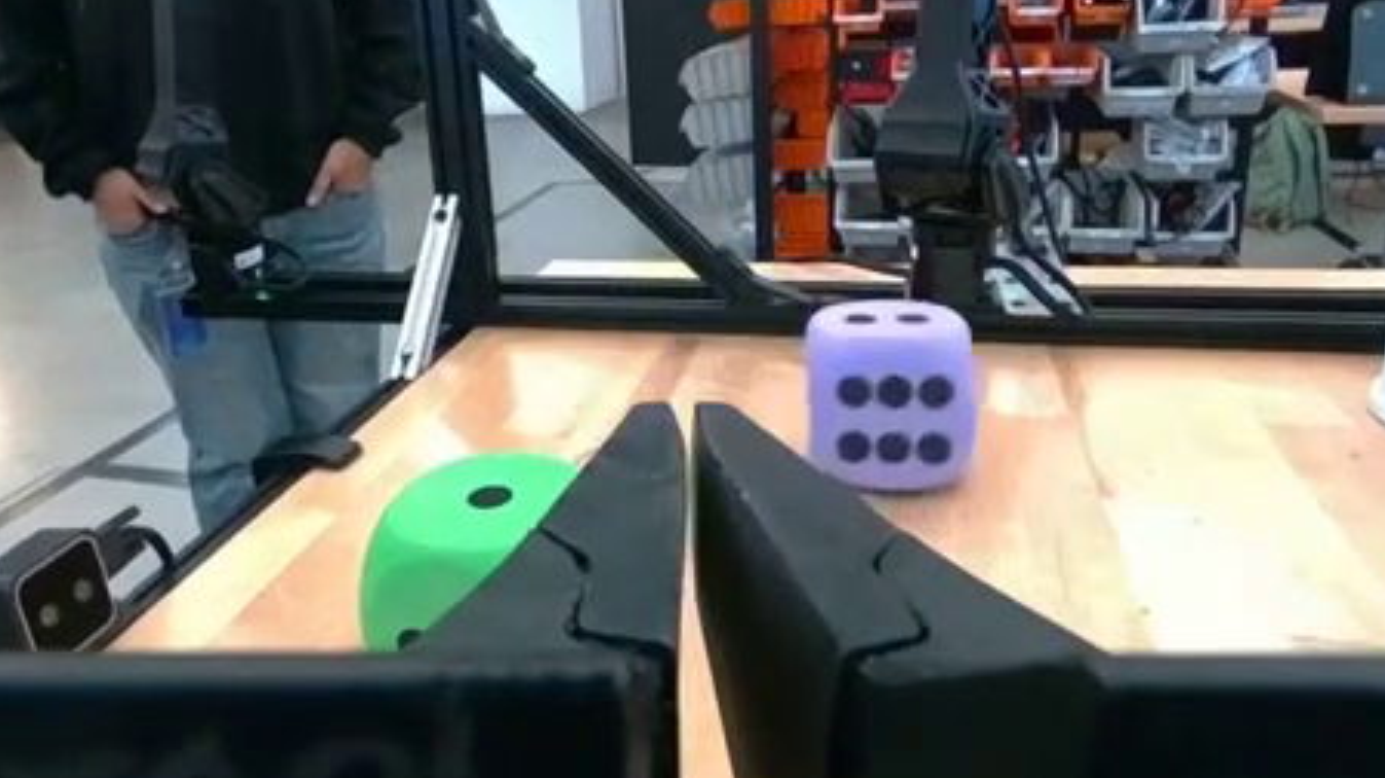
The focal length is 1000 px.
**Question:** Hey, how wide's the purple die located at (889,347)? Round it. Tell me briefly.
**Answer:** Approximately 0.08 metres.

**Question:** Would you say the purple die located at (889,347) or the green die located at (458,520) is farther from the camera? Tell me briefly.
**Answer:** Probably the purple die.

